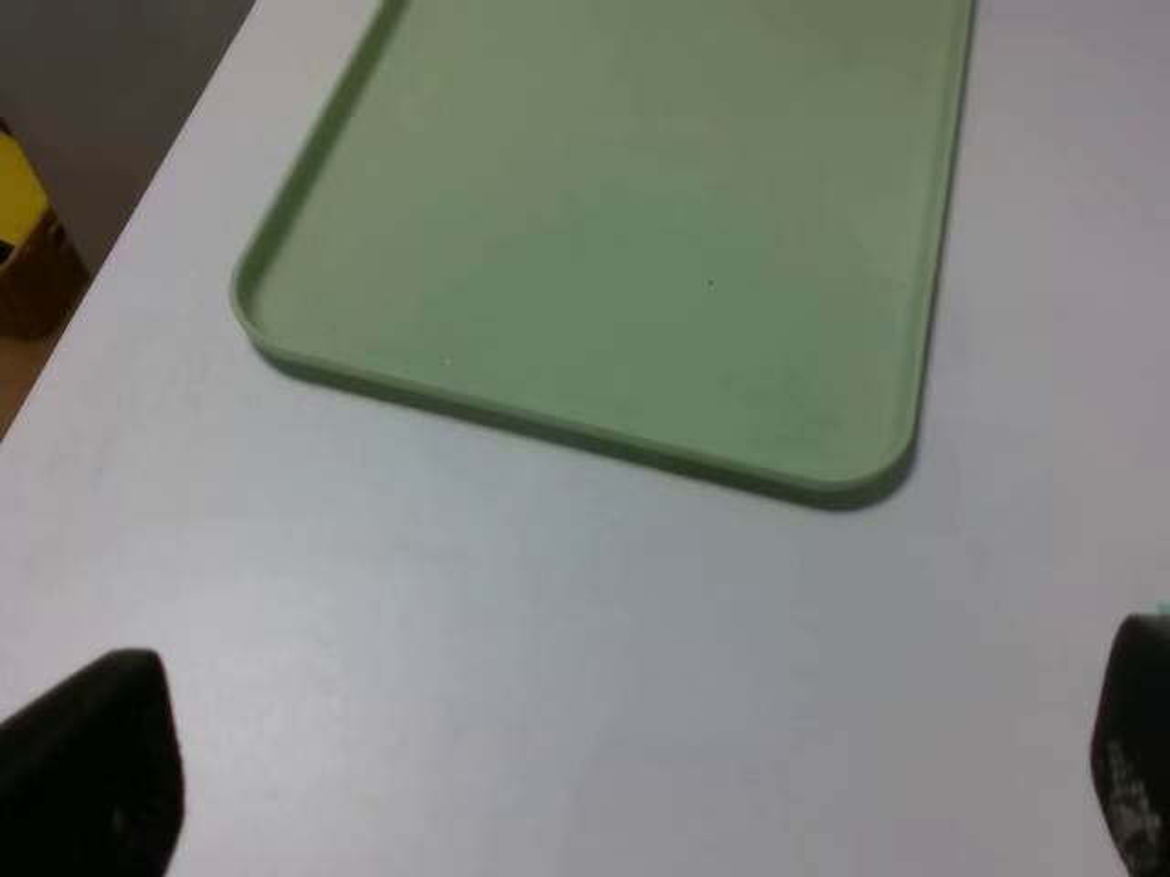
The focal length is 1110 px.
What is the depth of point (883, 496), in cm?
40.4
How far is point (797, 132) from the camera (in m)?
0.495
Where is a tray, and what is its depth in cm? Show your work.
Position in the image: (640, 220)
Opposite edges: (294, 169), (938, 258)
Size in the image = sqrt((938 - 294)**2 + (258 - 169)**2) = 650 px
True size ~ 27.0 cm
Distance = focal length * true size / size in the image = 1110 * 27.0 / 650 = 46.1 cm
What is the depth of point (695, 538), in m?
0.394
